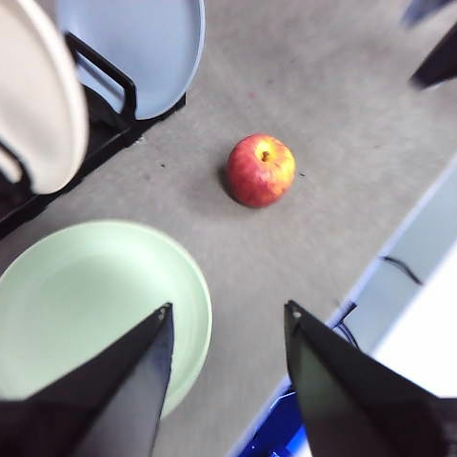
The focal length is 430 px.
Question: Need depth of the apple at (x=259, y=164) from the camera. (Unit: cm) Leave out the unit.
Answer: 44.0

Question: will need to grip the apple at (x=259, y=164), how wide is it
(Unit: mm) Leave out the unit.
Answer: 71

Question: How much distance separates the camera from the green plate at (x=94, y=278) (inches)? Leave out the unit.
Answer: 16.7

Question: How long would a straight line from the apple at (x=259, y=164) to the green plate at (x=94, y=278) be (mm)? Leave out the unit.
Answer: 200

